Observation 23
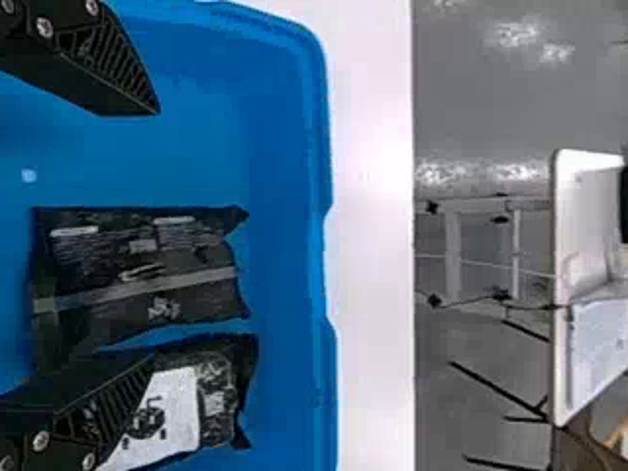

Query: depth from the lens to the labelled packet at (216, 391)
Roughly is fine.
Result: 0.29 metres
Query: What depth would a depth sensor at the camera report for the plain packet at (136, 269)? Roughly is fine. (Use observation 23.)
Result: 0.26 metres
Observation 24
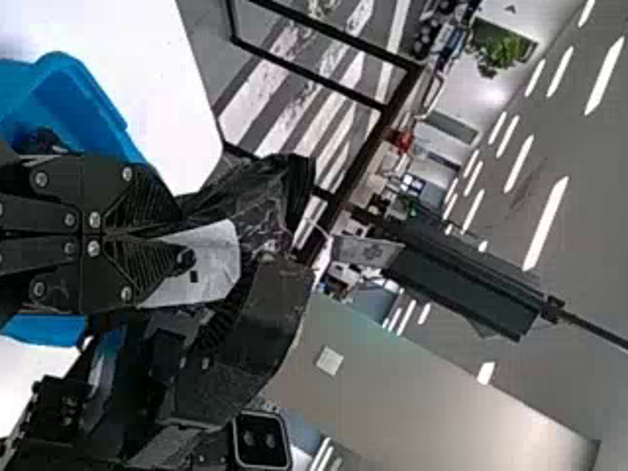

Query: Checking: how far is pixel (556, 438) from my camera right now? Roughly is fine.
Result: 2.17 metres
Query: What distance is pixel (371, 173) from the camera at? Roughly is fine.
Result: 1.63 metres
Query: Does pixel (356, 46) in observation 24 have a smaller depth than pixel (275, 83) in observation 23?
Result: Nope
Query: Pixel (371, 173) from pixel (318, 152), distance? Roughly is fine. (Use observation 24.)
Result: 3.19 metres
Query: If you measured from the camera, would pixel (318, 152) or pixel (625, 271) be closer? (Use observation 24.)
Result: Pixel (625, 271)
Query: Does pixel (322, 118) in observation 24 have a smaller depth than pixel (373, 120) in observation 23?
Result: Nope
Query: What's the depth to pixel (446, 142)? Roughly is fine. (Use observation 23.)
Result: 1.83 metres
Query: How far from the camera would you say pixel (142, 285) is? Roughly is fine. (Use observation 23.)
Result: 0.27 metres
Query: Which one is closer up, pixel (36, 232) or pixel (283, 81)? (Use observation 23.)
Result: Pixel (36, 232)
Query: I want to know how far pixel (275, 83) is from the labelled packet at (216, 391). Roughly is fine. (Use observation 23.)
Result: 0.22 metres
